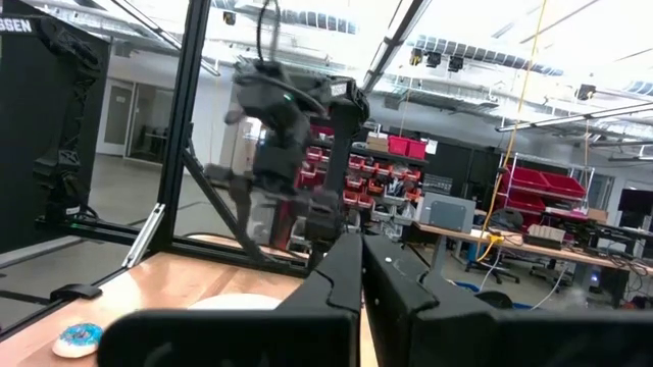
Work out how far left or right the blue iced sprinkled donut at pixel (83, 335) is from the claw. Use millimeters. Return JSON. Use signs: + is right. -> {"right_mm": -304}
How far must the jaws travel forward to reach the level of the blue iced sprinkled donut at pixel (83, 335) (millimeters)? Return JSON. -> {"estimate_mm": 205}
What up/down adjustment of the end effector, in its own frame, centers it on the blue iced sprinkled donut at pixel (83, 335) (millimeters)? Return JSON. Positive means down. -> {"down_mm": 251}
